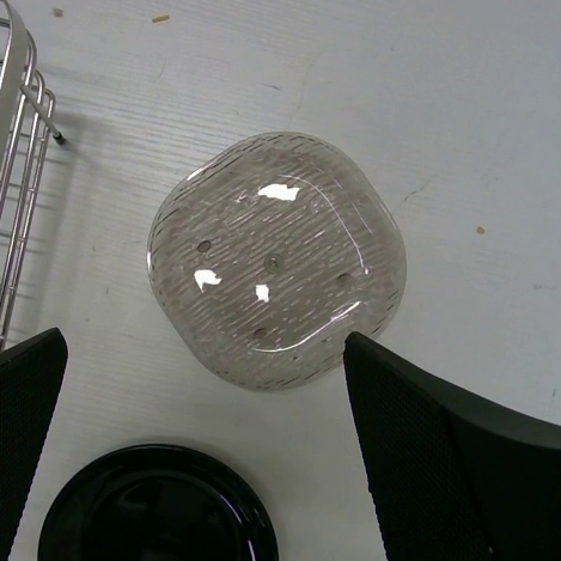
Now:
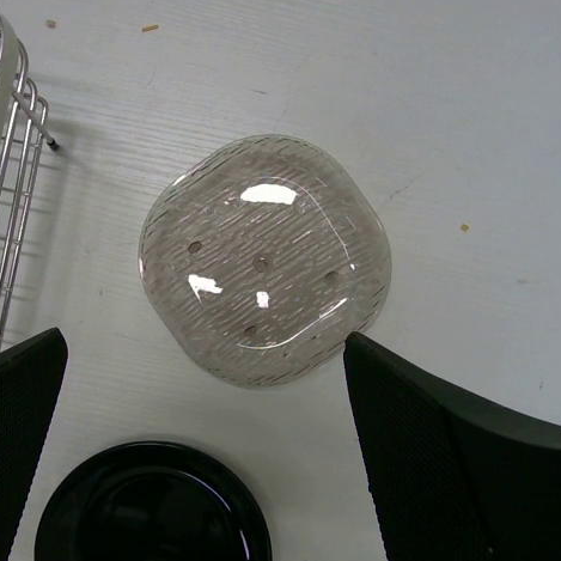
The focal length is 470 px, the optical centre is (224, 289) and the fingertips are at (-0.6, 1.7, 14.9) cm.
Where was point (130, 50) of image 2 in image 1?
[140, 41]
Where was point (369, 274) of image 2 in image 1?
[382, 277]
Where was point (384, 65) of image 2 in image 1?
[402, 61]
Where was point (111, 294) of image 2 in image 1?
[118, 293]
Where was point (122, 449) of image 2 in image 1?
[127, 451]
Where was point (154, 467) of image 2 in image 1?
[160, 470]
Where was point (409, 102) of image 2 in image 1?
[427, 100]
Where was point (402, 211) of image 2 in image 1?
[417, 212]
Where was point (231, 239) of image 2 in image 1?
[241, 239]
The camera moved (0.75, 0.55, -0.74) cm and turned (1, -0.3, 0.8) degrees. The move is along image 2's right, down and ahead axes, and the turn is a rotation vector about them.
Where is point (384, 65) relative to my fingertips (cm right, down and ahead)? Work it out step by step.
Match in image 1: (402, 61)
Lens distortion: small
Corrected for the turn = (402, 61) rotated by (-1, 0.3, -0.8) degrees = (400, 68)
Parallax in x = 400 - 384 = 16 px
Pixels from centre = 400 - 224 = 176 px
Depth = (focal length * move right - pixels from centre * move ahead) / parallax = (470 * 0.75 - 176 * (-0.74)) / 16 = (352.5 - (-130.24)) / 16 = 482.74 / 16 = 30.2 cm
Right of the camera: about 10.4 cm
Down from the camera: about -14.5 cm
Offset = (right, down, depth) - fingertips = (10.4, -14.5, 30.2) - (-0.6, 1.7, 14.9) = (11.0, -16.2, 15.3) cm
Between the fingers? no
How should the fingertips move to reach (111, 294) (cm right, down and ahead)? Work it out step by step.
Match in image 1: (118, 293)
Lens distortion: small, but the point shifts too little to triangulate reliably
Depth: about 31.1 cm
Right of the camera = (x - centre x) * depth / focal length = (111 - 224) * 31.1 / 470 = -7.5 cm
Down from the camera = (y - centre y) * depth / focal length = (294 - 289) * 31.1 / 470 = 0.3 cm
Offset = (right, down, depth) - fingertips = (-7.5, 0.3, 31.1) - (-0.6, 1.7, 14.9) = (-6.9, -1.4, 16.2) cm
Between the fingers? no
